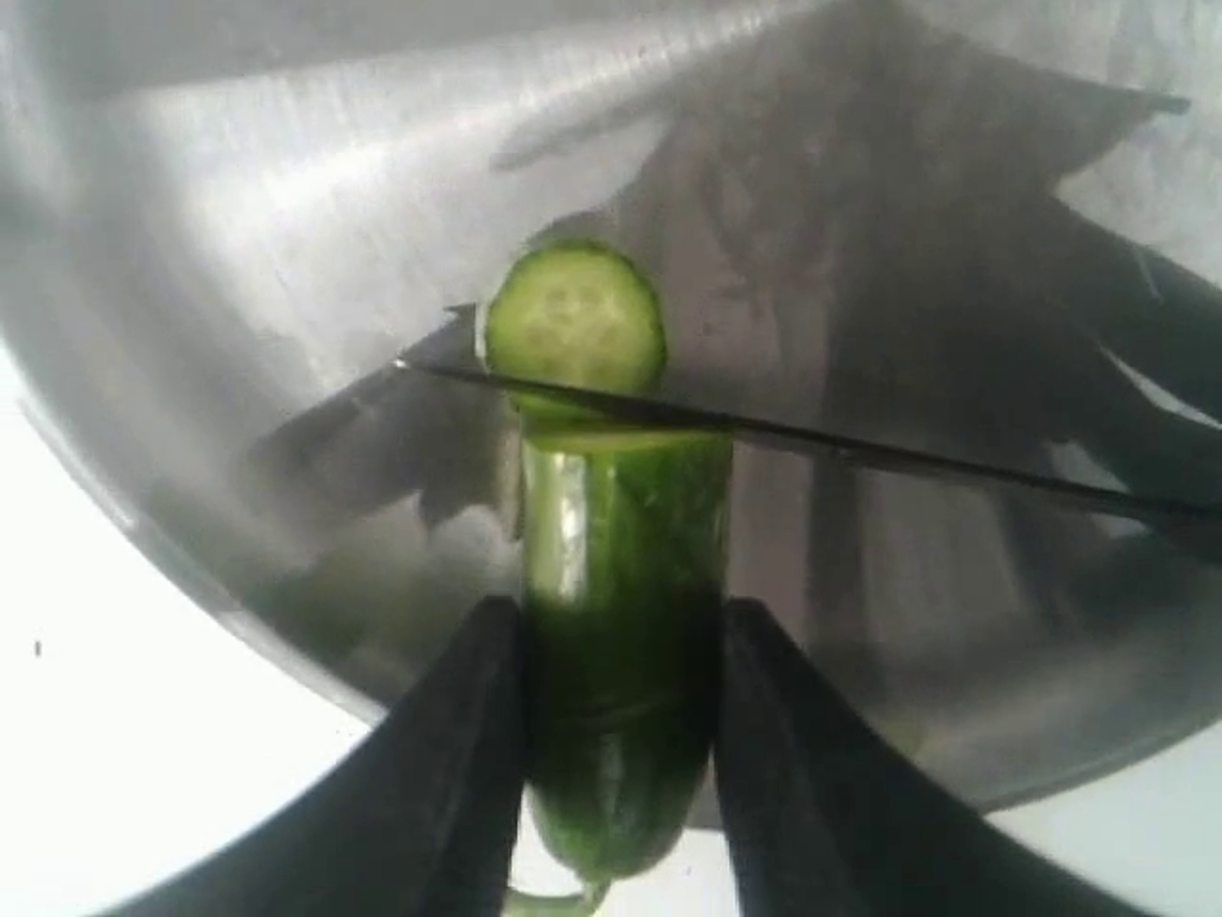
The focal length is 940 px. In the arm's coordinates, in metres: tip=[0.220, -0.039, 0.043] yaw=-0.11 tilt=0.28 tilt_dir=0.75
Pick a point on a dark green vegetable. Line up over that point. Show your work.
Dark green vegetable: pixel (621, 652)
Spot straight below the gripper: (620, 666)
Error right in the picture ≈ -0.003 m
Error up in the picture ≈ 0.009 m
Picture right, in the arm's axes = (cos(yaw), sin(yaw)) = (cos(-0.11), sin(-0.11)) = (0.994, -0.110)
Picture up, in the arm's axes = (-sin(yaw), cos(yaw)) = (0.110, 0.994)
Move = error right × picture right + error up × picture up = -0.003 × (0.994, -0.110) + 0.009 × (0.110, 0.994) = (-0.002, 0.009) m
New position = tip + move = (0.220, -0.039) + (-0.002, 0.009) = (0.218, -0.030) m
Distance to move = √((-0.002)² + 0.009²) = 0.009 m
Lined up before moving (within 0.02 m)? 0.009 < 0.02, so yes
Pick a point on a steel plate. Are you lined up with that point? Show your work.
Steel plate: pixel (231, 213)
Spot straight below the gripper: (620, 666)
Error right in the picture ≈ -0.049 m
Error up in the picture ≈ 0.057 m
Picture right, in the arm's axes = (cos(yaw), sin(yaw)) = (cos(-0.11), sin(-0.11)) = (0.994, -0.110)
Picture up, in the arm's axes = (-sin(yaw), cos(yaw)) = (0.110, 0.994)
Move = error right × picture right + error up × picture up = -0.049 × (0.994, -0.110) + 0.057 × (0.110, 0.994) = (-0.042, 0.062) m
New position = tip + move = (0.220, -0.039) + (-0.042, 0.062) = (0.178, 0.023) m
Distance to move = √((-0.042)² + 0.062²) = 0.075 m
Lined up (within 0.02 m)? 0.075 ≥ 0.02, so no
